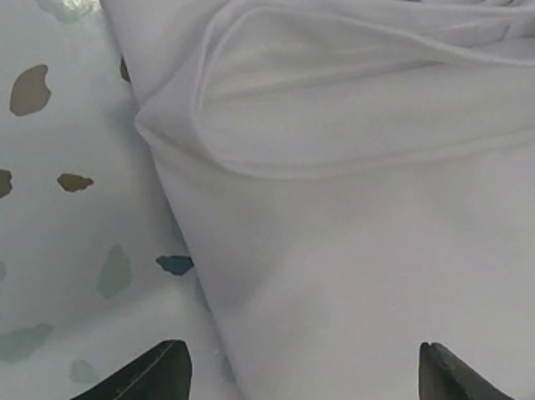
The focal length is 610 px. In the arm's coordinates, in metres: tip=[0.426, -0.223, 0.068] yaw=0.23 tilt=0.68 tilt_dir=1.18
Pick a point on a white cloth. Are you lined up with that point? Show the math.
White cloth: at (396, 174)
Spot straight below the gripper: (235, 283)
Error right in the picture: about 0.059 m
Error up in the picture: about 0.030 m
Picture right, in the arm's axes = (cos(yaw), sin(yaw)) = (cos(0.23), sin(0.23)) = (0.974, 0.228)
Picture up, in the arm's axes = (-sin(yaw), cos(yaw)) = (-0.228, 0.974)
Move = error right * picture right + error up * picture up = 0.059 * (0.974, 0.228) + 0.030 * (-0.228, 0.974) = (0.051, 0.043) m
Target = tip + move = (0.426, -0.223) + (0.051, 0.043) = (0.477, -0.180) m
Distance to move = sqrt(0.051^2 + 0.043^2) = 0.067 m
Lined up (within 0.02 m)? 0.067 >= 0.02, so no
